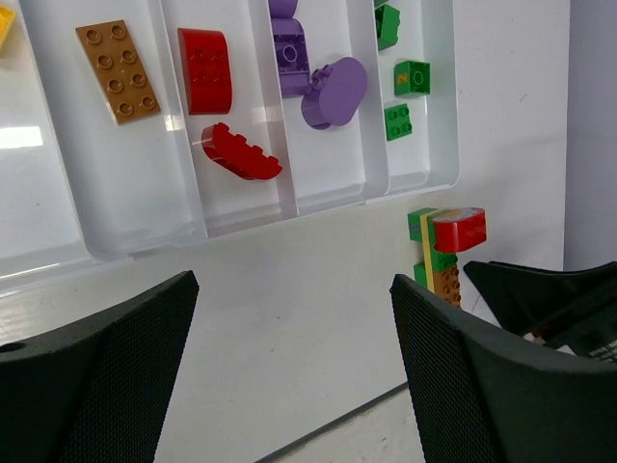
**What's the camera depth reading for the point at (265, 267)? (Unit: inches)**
13.8

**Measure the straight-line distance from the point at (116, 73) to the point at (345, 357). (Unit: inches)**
13.4

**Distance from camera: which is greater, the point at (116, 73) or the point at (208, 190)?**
point at (208, 190)

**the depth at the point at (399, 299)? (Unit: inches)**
5.5

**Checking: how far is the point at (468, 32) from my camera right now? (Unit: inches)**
17.5

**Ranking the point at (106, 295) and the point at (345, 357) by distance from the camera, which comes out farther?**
point at (345, 357)

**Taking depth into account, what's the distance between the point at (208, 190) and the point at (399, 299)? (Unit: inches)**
8.4

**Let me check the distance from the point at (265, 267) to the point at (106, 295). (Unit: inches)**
5.2

